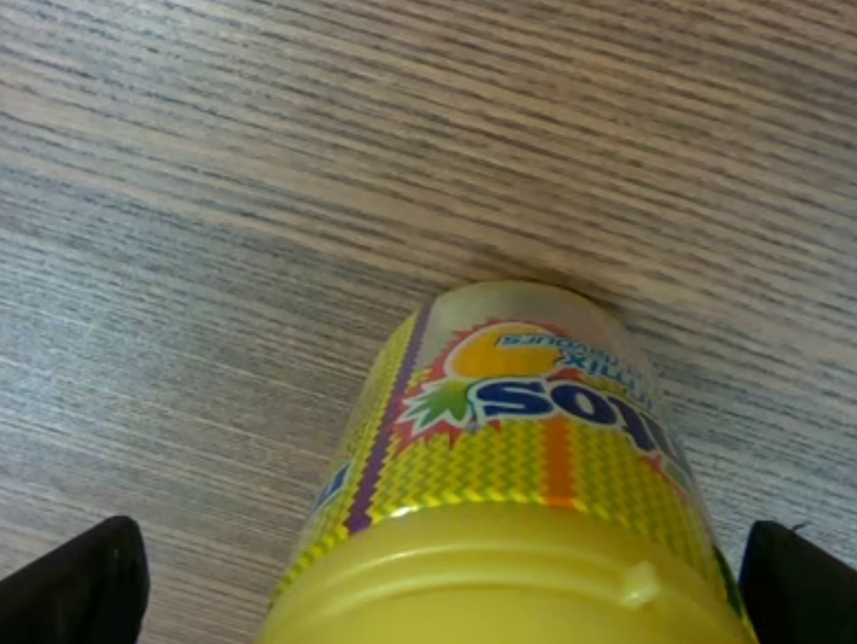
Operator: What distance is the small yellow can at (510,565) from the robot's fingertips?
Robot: 3.4 centimetres.
